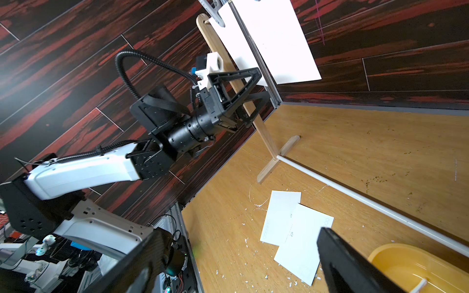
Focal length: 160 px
lateral delta fingertips to the wooden post

0.066 m left

How far must the end effector move forward until its tips are level with the wooden post?

0.366 m

Say the move that gets the fingers lined up with the yellow tray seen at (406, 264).

0.265 m right / 0.184 m down

How far across, left or right, is the white rod seen at (429, 232) from the jaws?

0.316 m right

The wooden post: does the gripper go up or down in its camera picture to point straight at it?

up

